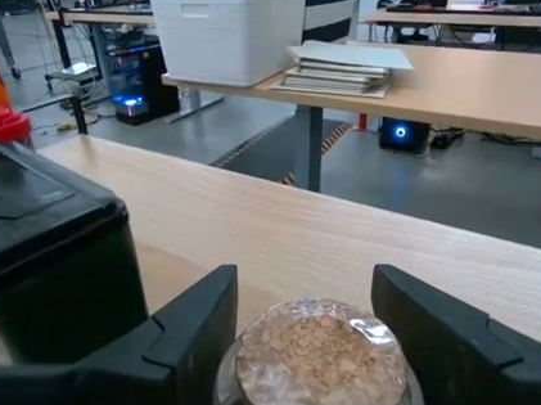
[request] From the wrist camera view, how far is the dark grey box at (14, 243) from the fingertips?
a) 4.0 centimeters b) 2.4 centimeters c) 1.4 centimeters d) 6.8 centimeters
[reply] d) 6.8 centimeters
